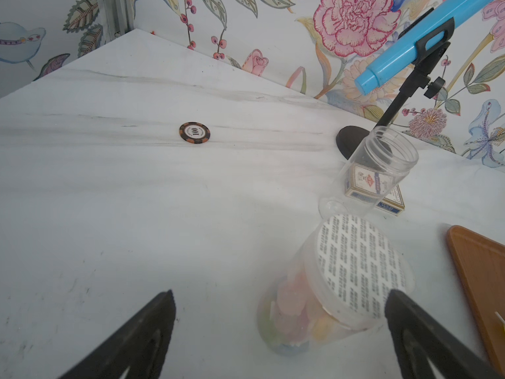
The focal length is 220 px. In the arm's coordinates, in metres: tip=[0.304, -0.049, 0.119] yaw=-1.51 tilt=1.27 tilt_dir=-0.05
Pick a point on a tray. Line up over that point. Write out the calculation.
Tray: pixel (501, 277)
Where the gripper would land: (233, 353)
Offset right in the picture ≈ 0.376 m
Offset up in the picture ≈ 0.098 m
Picture right, in the arm's axes = (cos(yaw), sin(yaw)) = (cos(-1.51), sin(-1.51)) = (0.061, -0.998)
Picture up, in the arm's axes = (-sin(yaw), cos(yaw)) = (0.998, 0.061)
Move = offset right × picture right + offset up × picture up = 0.376 × (0.061, -0.998) + 0.098 × (0.998, 0.061) = (0.121, -0.369) m
Goal = tip + move = (0.304, -0.049) + (0.121, -0.369) = (0.425, -0.418) m
Distance to move = √(0.121² + (-0.369)²) = 0.388 m
Lined up to begin with (within 0.02 m)? 0.388 ≥ 0.02, so no
